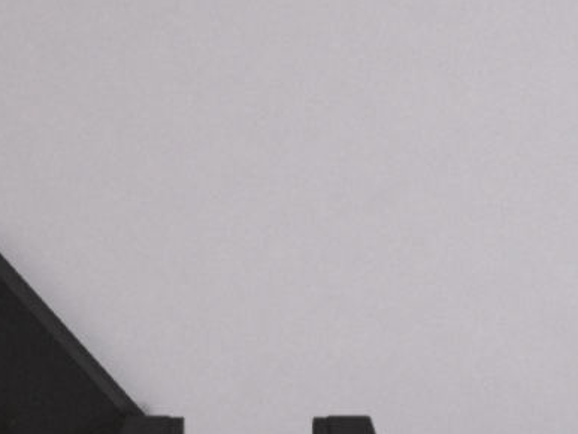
depth from camera for the point at (114, 401)
No need to be exact. Answer in a sentence.
It's about 20cm away.

What's the depth of the point at (169, 390) in this frame? No need to be exact. Tell me briefly.
About 21cm.

Using depth, how far is the point at (247, 370) from the point at (114, 401)? No need to be exact. Answer in a sentence.
It's about 3cm.

what depth is the point at (0, 115) at
No need to be exact. Tell me briefly.
Approximately 21cm.

Is the point at (247, 370) less than 28cm away from where the picture was taken? Yes or no?
Yes

What depth does the camera see the point at (47, 392) at? No need to be exact. Answer in a sentence.
I'd estimate 20cm.

Compute the depth of the point at (308, 131) in camera coordinates. No need to be exact. Tell me briefly.
About 21cm from the camera.

What is the distance between the camera and the point at (64, 140)? No need to be exact. Tell me briefly.
21cm, roughly.

